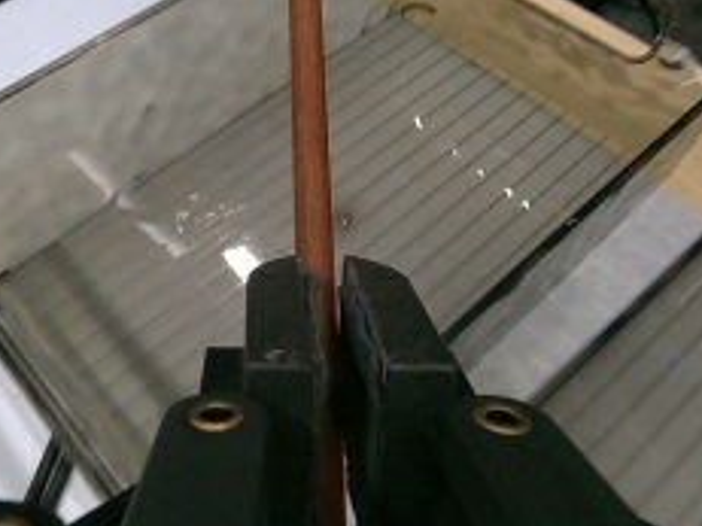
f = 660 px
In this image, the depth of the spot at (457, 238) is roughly 270 millimeters.
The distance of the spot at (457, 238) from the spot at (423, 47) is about 112 millimeters.
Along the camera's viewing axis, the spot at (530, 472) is 63 millimeters out.
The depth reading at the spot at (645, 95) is 286 millimeters.
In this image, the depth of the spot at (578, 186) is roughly 287 millimeters.
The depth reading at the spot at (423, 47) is 328 millimeters.
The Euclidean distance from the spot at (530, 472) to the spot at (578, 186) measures 241 millimeters.
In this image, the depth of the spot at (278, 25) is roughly 283 millimeters.
